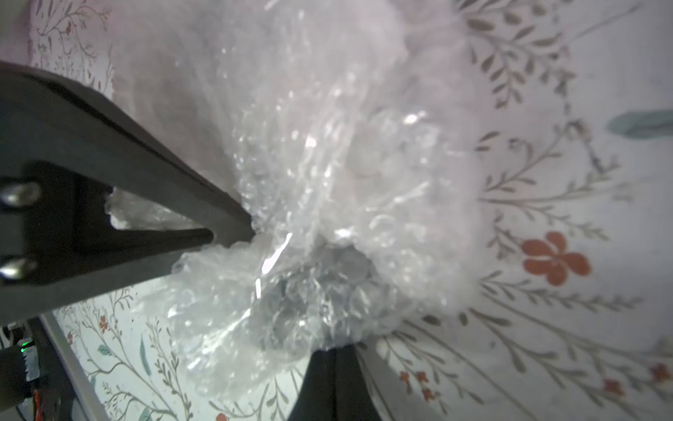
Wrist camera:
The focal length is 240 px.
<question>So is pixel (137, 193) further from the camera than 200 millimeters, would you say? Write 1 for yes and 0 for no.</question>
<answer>0</answer>
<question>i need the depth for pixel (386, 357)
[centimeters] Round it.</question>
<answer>9 centimeters from the camera.</answer>
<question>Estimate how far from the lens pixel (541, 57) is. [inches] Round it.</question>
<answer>It's about 3 inches away.</answer>
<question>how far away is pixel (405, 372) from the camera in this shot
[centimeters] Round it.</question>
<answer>Approximately 9 centimeters.</answer>
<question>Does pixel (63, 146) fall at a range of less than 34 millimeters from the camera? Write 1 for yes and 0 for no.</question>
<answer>0</answer>
